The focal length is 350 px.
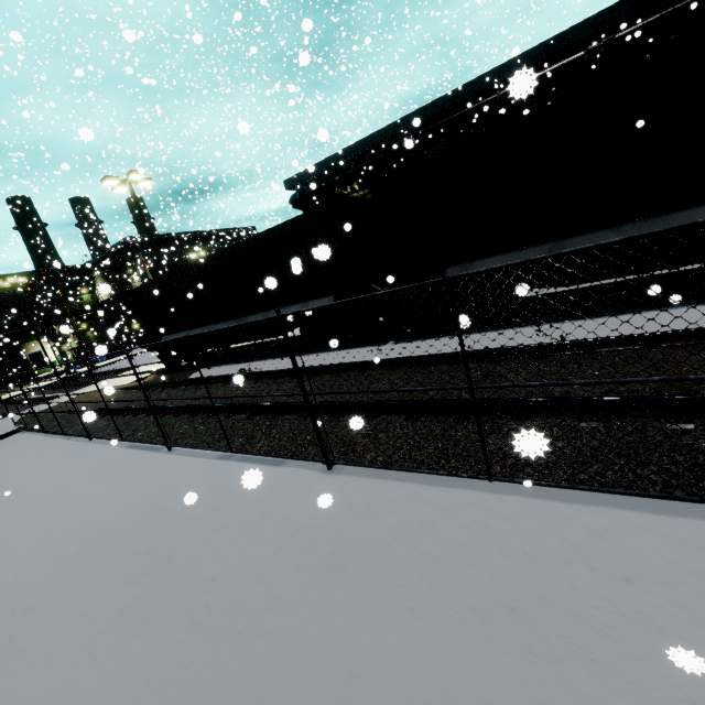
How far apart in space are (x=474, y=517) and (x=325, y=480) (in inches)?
76.3

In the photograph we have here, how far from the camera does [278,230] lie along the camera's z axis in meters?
10.6

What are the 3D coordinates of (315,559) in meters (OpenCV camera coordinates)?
(-0.38, 2.13, 3.64)

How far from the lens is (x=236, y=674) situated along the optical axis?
9.19ft

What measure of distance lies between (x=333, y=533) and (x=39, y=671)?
2.99 meters

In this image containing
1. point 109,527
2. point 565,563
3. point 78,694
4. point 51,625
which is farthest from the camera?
point 109,527

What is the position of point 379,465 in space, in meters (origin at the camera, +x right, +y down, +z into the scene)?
(0.34, 1.42, 4.44)

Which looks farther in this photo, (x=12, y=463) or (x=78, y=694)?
(x=12, y=463)

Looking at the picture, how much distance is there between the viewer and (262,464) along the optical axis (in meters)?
5.41

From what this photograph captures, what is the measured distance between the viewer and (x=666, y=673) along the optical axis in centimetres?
210

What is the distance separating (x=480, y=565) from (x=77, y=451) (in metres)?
10.0

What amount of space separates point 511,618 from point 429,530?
961mm

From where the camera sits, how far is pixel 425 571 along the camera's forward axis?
125 inches

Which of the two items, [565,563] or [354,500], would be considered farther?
[354,500]

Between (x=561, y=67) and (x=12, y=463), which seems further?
(x=561, y=67)

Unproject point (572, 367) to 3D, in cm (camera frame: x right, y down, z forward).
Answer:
(331, 22, 531)

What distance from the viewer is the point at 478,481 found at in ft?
12.0

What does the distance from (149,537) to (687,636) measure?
5.34 metres

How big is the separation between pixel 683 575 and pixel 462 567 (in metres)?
1.51

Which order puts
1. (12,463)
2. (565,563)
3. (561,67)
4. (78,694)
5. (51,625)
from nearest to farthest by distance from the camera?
(565,563) < (78,694) < (51,625) < (12,463) < (561,67)

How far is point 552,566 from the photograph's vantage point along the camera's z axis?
279 cm

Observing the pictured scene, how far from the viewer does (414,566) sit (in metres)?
3.24

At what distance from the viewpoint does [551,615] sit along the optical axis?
255 centimetres
